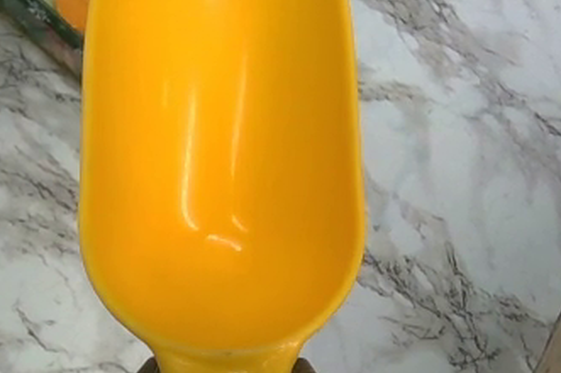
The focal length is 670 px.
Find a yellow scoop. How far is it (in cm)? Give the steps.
Position in the image: (224, 209)
Edge pixels: (94, 281), (351, 281)
Size in pixels = 351 - 94 = 257 px
True size: about 5.0 cm
Depth = focal length * true size / size in pixels = 670 * 5.0 / 257 = 13.0 cm
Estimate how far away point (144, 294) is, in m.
0.129
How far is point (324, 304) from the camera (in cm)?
12.9
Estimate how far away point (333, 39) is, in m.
0.142
